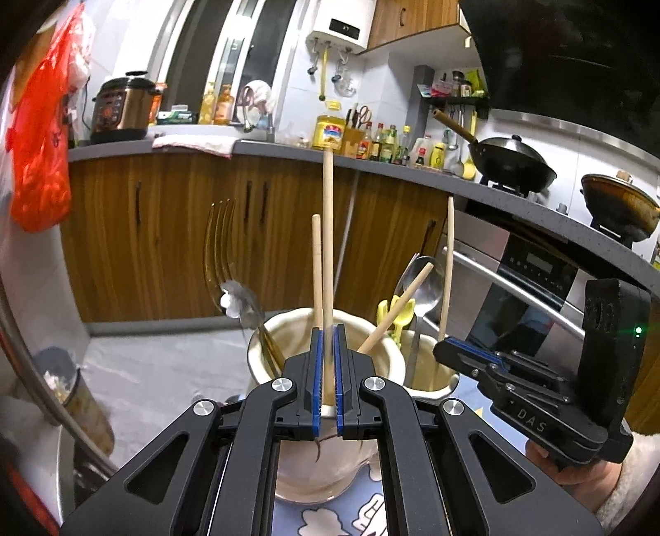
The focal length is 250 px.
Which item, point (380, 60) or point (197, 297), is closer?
point (197, 297)

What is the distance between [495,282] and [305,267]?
775 millimetres

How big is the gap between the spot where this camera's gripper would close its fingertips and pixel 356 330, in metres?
0.034

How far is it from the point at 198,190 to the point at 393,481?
0.902 m

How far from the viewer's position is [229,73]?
3.520 ft

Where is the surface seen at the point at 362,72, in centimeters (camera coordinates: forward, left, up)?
(124.9, -20.5, 128.5)

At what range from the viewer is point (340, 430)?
0.068m

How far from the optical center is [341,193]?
1009 mm

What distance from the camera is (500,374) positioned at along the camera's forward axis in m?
0.124

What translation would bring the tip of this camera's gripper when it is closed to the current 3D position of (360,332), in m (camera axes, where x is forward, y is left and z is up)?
(0.028, -0.019, -0.003)

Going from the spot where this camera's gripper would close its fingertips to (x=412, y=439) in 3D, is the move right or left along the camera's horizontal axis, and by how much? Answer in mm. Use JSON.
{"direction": "right", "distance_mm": 22}

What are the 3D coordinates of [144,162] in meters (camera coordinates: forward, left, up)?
(0.605, 0.603, 0.358)

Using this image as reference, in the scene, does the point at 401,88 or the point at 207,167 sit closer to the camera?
the point at 207,167

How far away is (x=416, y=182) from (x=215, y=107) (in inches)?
45.22

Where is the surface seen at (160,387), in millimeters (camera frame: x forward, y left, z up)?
(690, 608, -407)

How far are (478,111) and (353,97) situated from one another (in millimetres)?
775

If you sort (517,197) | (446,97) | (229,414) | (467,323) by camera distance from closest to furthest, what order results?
(229,414) → (517,197) → (467,323) → (446,97)

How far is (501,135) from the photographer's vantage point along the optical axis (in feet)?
2.878

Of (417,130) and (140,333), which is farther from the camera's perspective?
(417,130)

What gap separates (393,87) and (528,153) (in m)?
0.976

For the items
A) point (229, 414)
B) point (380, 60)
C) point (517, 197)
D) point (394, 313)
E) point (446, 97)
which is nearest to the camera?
point (229, 414)

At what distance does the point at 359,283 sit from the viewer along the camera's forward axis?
1.038m

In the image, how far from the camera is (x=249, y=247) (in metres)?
0.932

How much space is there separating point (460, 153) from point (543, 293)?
973 mm

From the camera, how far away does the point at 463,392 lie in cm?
29.4

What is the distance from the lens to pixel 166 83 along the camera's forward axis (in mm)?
910

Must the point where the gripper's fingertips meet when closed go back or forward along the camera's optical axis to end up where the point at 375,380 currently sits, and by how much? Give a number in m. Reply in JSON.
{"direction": "back", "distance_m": 0.050}
